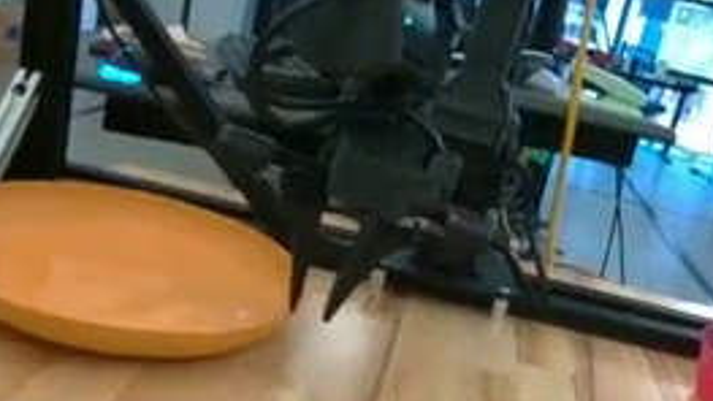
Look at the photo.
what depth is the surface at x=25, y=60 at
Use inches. About 30.2 inches from the camera.
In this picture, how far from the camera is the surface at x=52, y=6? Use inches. The depth is 29.6 inches.
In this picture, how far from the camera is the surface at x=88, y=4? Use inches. Close to 30.6 inches.
